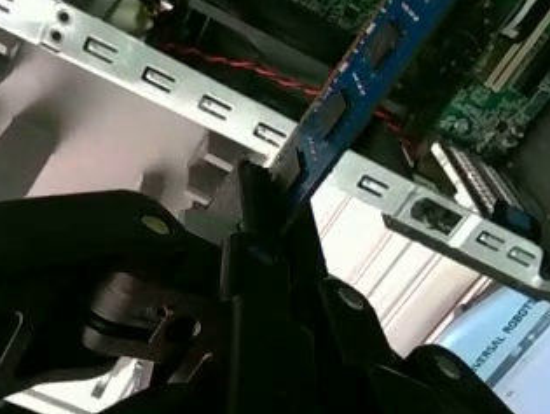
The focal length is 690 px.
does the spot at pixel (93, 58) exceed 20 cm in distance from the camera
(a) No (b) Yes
b
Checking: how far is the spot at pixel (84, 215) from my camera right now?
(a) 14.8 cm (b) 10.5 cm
b
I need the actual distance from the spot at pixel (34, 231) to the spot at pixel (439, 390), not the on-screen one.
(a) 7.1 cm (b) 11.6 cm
a
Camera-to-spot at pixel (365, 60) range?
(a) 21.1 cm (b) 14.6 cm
b
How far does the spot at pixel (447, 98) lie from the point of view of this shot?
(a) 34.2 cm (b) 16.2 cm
a
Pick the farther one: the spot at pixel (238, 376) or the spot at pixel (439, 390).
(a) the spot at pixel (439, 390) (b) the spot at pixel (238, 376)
a
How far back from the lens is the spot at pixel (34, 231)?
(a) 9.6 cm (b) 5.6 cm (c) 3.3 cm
a
